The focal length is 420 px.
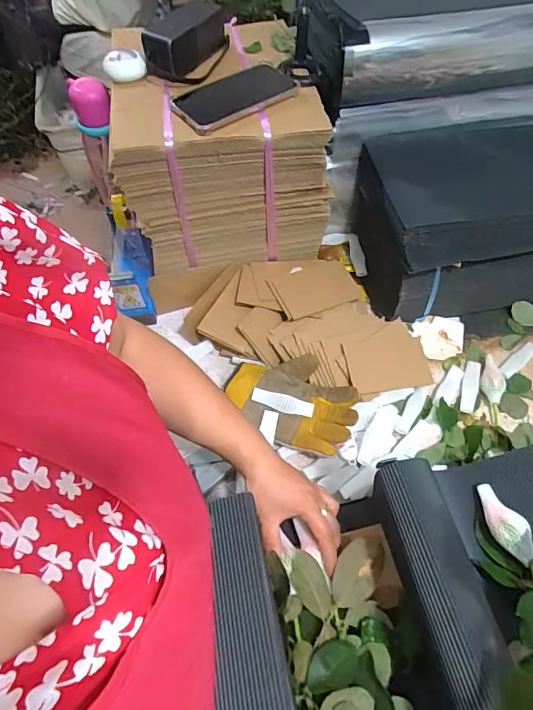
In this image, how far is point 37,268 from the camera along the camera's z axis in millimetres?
273

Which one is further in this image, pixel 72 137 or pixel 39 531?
pixel 72 137

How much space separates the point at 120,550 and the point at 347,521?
35.7cm

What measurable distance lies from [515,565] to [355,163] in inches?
25.12

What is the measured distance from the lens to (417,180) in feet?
2.04

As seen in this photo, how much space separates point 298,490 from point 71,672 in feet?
0.95

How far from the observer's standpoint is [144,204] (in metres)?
0.58

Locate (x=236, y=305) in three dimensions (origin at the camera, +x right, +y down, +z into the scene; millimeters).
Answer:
(-48, -82, 680)

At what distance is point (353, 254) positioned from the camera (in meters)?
0.81

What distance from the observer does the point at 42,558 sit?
20.9cm

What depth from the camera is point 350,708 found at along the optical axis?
1.296 ft

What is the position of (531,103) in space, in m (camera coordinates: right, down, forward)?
(0.504, -0.478, 0.750)

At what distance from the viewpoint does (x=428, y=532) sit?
0.39 metres

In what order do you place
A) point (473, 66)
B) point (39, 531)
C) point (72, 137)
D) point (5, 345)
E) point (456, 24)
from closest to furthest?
point (39, 531) < point (5, 345) < point (456, 24) < point (473, 66) < point (72, 137)

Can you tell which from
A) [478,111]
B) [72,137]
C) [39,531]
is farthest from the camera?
[72,137]

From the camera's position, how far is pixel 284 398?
0.62m

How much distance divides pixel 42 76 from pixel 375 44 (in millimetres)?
2102

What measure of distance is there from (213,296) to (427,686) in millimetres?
543

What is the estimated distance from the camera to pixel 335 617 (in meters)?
0.44

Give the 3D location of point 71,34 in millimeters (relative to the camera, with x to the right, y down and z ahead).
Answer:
(-598, -990, 1258)

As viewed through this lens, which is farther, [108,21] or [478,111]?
[108,21]

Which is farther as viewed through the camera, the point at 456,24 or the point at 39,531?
the point at 456,24

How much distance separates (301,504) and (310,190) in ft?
1.46
